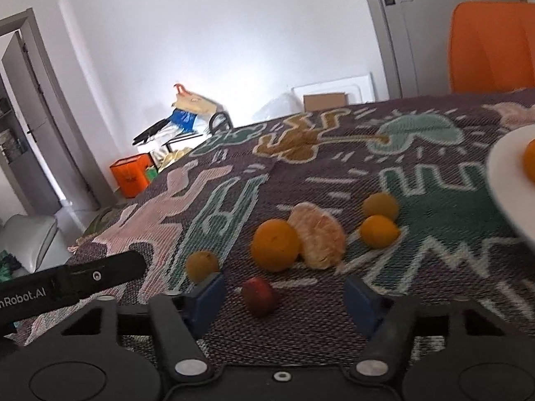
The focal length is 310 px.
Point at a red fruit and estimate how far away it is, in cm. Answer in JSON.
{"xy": [261, 298], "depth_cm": 18.9}
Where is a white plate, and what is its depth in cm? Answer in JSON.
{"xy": [525, 203], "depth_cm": 17.7}
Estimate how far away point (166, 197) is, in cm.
40.3
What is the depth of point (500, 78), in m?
0.527
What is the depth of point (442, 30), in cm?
124.0
